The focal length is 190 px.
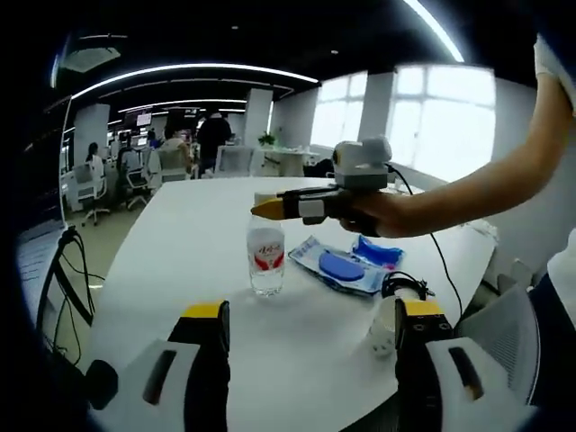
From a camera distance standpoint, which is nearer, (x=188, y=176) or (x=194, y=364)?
(x=194, y=364)

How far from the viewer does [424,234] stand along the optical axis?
22.0 cm

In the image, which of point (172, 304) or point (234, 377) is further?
point (172, 304)

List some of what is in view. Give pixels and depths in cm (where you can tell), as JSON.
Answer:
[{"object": "white tabletop", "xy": [180, 270], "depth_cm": 32.5}, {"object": "clear plastic water bottle", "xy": [266, 260]}, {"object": "blue wipes packet", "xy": [337, 267], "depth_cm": 40.7}, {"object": "coiled black cable", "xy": [402, 285]}]

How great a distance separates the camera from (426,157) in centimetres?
215.8

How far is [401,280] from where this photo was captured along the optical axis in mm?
386

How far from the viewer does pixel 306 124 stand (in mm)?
4666

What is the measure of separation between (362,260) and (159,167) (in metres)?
2.600

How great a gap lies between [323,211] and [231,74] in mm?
5387

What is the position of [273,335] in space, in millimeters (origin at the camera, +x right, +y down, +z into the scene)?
(-51, 169, 246)

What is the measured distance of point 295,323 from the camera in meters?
0.273

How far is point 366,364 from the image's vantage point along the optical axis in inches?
8.27

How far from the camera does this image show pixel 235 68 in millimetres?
3294

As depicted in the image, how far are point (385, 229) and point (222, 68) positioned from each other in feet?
17.158

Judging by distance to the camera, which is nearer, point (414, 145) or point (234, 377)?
point (234, 377)

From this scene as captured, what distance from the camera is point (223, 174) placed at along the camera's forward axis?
1887mm

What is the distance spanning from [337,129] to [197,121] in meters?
2.813

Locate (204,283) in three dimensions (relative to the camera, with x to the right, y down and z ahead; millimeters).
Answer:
(-196, 117, 314)
